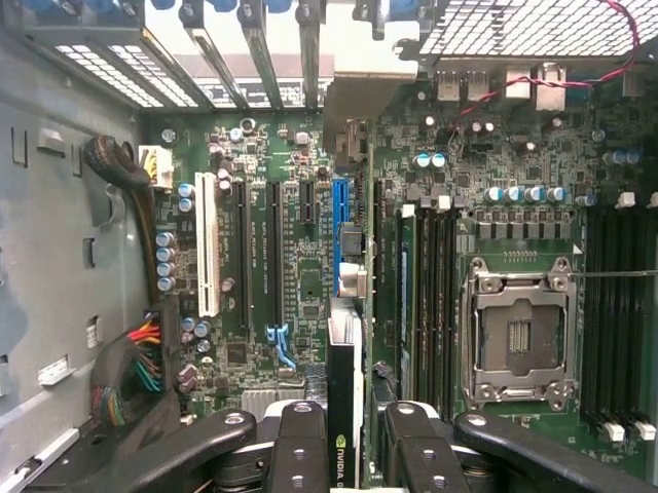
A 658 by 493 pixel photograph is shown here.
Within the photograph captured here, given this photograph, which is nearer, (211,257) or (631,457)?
(211,257)

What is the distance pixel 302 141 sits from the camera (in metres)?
0.249

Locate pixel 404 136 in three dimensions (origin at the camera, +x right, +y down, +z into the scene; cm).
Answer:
(4.8, -7.2, 25.2)

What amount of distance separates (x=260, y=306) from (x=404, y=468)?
0.606 ft

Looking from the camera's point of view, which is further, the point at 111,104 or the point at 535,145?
the point at 535,145

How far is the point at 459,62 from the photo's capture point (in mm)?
219

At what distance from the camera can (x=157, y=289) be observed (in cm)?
25.1

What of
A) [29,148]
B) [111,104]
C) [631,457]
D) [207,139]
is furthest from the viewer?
[631,457]

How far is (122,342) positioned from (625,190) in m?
0.311

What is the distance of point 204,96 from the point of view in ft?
0.719

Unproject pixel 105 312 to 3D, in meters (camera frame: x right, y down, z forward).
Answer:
(-0.114, 0.032, 0.206)

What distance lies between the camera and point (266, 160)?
0.823ft

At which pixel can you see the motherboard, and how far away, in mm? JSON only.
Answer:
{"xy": [299, 309], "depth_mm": 257}

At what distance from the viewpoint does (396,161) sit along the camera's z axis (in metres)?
0.253

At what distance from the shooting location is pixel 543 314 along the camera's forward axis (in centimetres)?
26.0

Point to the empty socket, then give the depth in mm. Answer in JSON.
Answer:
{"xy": [516, 333], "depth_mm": 260}

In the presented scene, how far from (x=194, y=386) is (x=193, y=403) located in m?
0.011

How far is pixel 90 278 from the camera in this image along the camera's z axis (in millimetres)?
194

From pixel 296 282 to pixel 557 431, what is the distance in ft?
0.660
